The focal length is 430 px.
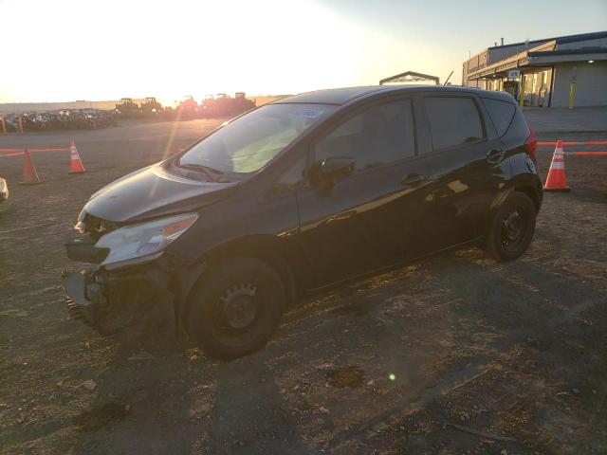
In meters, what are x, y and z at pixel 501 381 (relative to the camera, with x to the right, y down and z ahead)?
(1.23, 0.96, 2.68)

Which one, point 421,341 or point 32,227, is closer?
point 421,341

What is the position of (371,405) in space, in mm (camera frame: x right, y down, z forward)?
(398, 1043, 2523)

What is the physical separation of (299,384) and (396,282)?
5.79 feet

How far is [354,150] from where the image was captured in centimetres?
332

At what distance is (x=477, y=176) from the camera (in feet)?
13.0

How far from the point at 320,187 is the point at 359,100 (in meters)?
0.86

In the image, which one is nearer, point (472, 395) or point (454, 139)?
point (472, 395)

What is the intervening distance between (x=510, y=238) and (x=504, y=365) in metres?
1.97

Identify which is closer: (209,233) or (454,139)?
(209,233)

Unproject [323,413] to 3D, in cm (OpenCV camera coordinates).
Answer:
(12, 107, 247)

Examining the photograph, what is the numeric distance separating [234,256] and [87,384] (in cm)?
125

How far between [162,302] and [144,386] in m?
0.57

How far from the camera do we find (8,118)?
29250 millimetres

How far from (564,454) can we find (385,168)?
214 cm

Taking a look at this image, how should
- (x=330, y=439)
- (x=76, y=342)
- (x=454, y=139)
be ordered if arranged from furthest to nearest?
(x=454, y=139) > (x=76, y=342) > (x=330, y=439)

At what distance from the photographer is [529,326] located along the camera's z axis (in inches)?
130

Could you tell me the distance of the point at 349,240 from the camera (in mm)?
3236

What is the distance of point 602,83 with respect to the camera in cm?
3216

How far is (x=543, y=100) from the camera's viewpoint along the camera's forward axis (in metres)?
35.8

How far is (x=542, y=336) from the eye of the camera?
10.3 feet

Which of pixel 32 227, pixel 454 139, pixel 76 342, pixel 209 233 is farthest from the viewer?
pixel 32 227

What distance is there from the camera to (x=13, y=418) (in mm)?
2502
